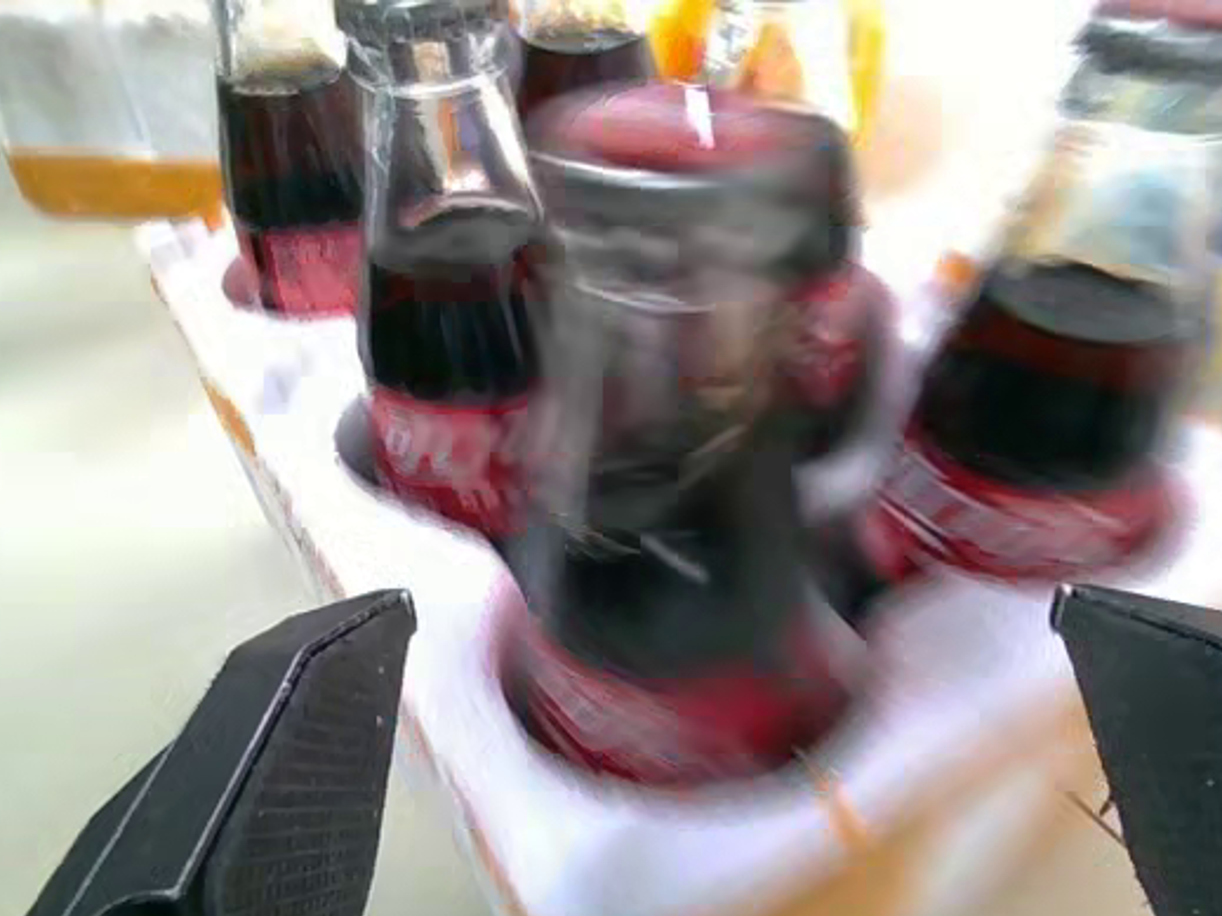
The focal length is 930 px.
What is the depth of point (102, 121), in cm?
45.2
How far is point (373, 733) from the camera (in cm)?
8.8
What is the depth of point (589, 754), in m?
0.134
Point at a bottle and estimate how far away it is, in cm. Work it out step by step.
Position in the image: (679, 653)
Opposite edges: (670, 786), (719, 93)
Apparent size = sqrt((719 - 670)**2 + (786 - 93)**2) = 695 px
Real size ~ 8.8 cm
Depth = focal length * real size / apparent size = 930 * 8.8 / 695 = 11.8 cm
